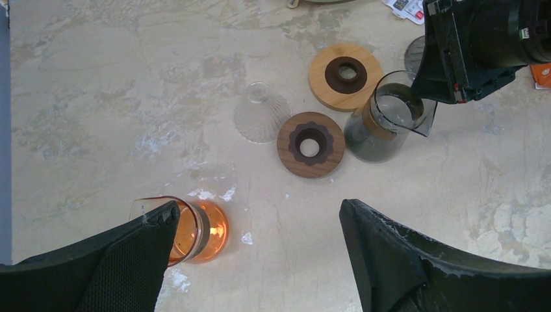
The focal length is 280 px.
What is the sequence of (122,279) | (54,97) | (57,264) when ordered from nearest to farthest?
1. (57,264)
2. (122,279)
3. (54,97)

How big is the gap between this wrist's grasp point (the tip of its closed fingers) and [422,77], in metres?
0.253

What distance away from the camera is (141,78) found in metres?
0.470

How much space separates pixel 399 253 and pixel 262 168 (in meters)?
0.344

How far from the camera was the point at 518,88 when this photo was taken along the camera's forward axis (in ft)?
1.497

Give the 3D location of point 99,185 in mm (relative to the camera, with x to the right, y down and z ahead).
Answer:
(-278, 41, 425)

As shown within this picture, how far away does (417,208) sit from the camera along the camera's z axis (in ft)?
1.344

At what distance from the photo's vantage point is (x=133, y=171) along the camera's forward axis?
43.0cm

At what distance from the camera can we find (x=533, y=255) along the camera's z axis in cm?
39.1

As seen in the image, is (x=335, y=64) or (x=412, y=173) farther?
(x=335, y=64)

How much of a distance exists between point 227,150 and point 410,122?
0.861ft

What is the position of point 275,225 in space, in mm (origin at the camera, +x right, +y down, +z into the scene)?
(-6, 98, 407)

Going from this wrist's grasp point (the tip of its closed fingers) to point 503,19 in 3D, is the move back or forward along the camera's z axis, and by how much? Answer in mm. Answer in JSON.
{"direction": "forward", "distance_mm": 52}

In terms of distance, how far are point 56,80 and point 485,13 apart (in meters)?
0.599

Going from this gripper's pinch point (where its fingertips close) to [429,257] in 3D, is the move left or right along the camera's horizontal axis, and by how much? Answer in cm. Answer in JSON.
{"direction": "right", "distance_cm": 4.8}

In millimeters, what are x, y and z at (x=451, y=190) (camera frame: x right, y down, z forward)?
(259, 47, 416)

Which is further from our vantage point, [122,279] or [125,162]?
[125,162]

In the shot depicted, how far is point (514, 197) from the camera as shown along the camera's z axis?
0.412 meters

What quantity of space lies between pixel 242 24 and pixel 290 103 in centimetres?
17.4

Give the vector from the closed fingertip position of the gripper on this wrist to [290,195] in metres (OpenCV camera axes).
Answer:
(0.023, 0.031, 0.269)

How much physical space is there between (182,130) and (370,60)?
12.90 inches

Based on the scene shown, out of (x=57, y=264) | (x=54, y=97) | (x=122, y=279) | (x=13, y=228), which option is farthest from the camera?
(x=54, y=97)

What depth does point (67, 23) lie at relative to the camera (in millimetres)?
500

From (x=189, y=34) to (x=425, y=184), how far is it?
46.5cm

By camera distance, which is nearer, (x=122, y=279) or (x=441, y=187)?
(x=122, y=279)

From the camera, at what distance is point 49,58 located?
48.3 centimetres

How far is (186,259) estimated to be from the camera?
0.956 feet
